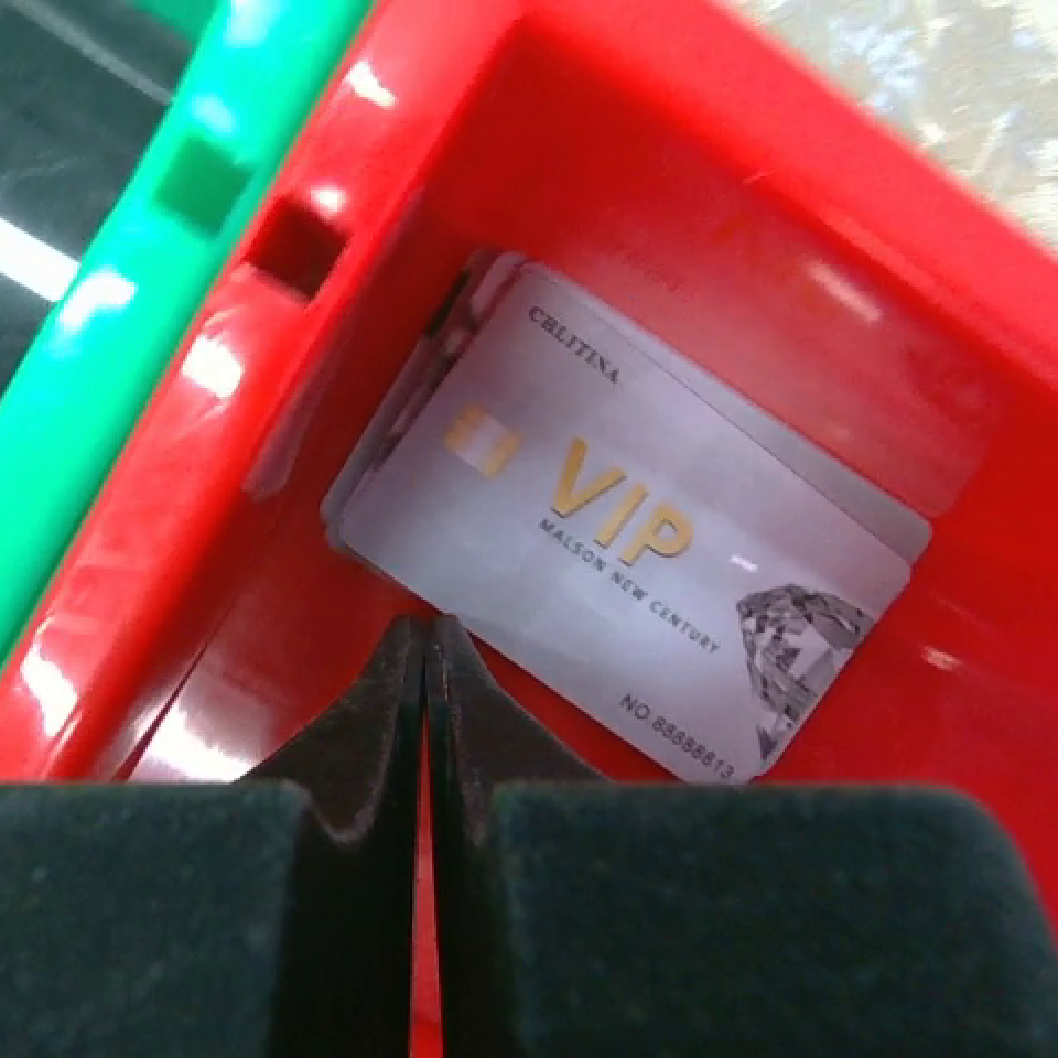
From the viewpoint of this photo, the card at [589, 501] is 14 centimetres away.
The physical length of the card at [589, 501] comes to roughly 9 centimetres.
Side to side, the width of the card at [589, 501] is about 6 centimetres.
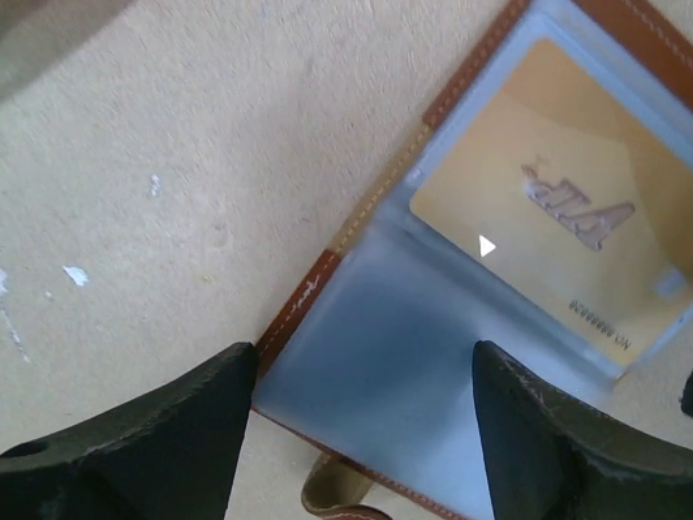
From the viewpoint of this photo, the gold card at [556, 188] is 13 centimetres away.
Side to side, the width of the gold card at [556, 188] is about 5 centimetres.
